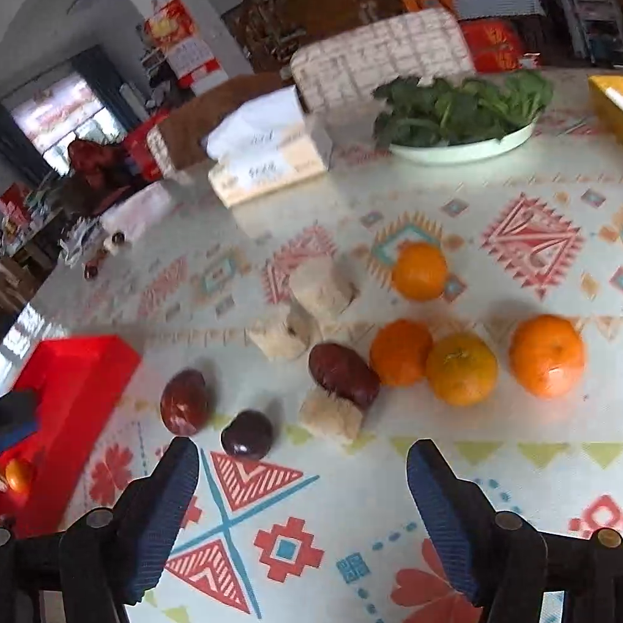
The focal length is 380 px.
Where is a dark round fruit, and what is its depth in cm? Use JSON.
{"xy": [247, 434], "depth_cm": 19.0}
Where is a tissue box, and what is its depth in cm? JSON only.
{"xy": [270, 158], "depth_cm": 39.0}
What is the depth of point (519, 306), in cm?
18.5
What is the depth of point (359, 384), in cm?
17.8
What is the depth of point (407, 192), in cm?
30.3
